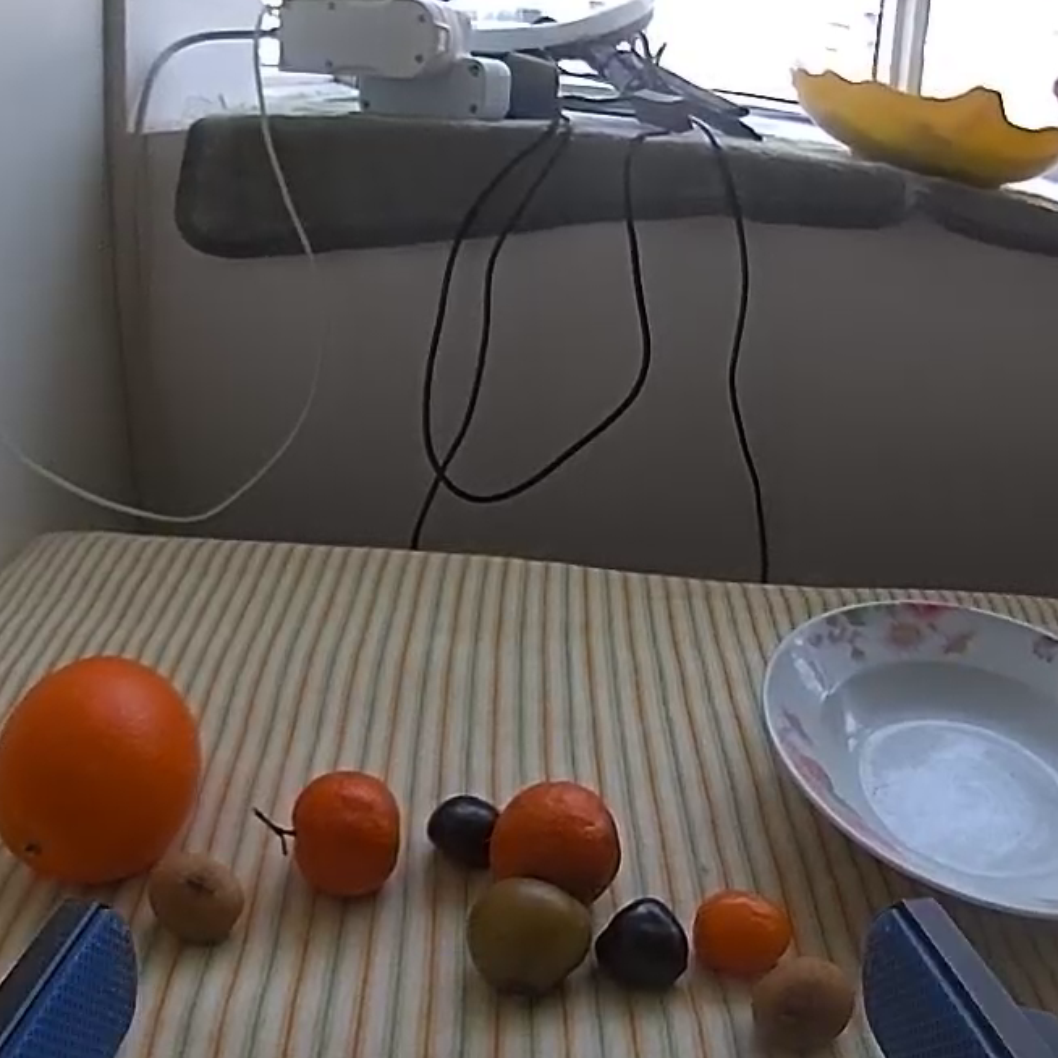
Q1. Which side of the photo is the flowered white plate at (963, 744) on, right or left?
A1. right

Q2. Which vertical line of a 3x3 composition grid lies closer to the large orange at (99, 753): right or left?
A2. left

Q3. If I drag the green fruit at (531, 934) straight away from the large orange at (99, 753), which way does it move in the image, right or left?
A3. right

